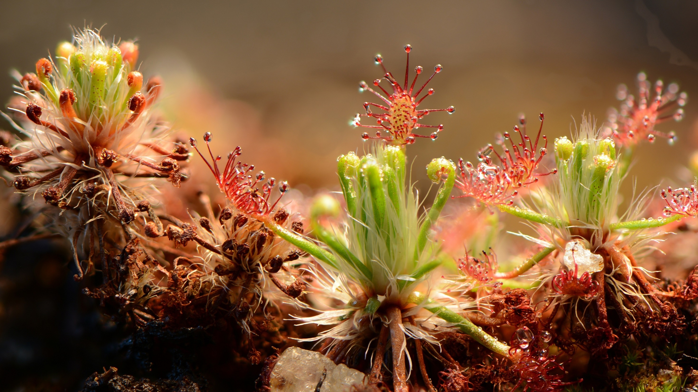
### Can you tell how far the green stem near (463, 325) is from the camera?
2.8 centimeters

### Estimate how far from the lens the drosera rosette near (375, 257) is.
2.8 centimeters

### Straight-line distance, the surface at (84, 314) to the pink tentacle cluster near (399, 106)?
2.1 centimeters

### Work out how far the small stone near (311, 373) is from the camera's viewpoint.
2.7 centimeters

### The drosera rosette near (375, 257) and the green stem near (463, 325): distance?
0.6 centimeters

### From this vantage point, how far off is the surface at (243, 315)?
3.0 centimeters

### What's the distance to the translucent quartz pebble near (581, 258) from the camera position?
2.9 centimeters

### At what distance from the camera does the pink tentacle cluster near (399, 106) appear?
3.0 centimeters

